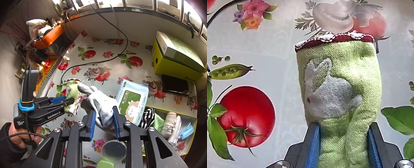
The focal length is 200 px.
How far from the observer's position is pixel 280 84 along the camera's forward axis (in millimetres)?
217

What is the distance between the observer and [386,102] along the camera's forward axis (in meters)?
0.214

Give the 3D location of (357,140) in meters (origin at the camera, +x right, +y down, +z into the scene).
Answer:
(0.027, 0.034, 0.110)

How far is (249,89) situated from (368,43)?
5.71 inches

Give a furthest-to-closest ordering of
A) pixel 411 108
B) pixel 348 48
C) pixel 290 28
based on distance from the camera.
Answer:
pixel 290 28 > pixel 411 108 > pixel 348 48

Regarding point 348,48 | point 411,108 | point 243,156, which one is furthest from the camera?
point 411,108

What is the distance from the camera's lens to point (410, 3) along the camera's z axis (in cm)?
26.6

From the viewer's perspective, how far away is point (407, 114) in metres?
0.210

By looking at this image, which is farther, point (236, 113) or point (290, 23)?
point (290, 23)

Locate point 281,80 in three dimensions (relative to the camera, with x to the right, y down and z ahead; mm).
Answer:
(-32, -4, 219)

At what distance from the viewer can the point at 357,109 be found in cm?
11.4

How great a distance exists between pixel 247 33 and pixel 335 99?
6.62 inches

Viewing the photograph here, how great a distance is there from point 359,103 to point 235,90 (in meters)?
0.151

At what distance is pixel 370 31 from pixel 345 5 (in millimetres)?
52

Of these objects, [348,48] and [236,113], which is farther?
[236,113]

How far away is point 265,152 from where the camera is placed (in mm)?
194

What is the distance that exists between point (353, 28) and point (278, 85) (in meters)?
0.119

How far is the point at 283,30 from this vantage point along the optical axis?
237 mm

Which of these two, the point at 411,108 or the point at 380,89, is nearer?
the point at 380,89

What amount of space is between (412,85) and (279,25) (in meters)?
0.186

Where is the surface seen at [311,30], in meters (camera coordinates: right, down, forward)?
(0.000, -0.067, 0.239)

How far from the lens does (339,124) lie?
116 millimetres

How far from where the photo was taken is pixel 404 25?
0.819 ft
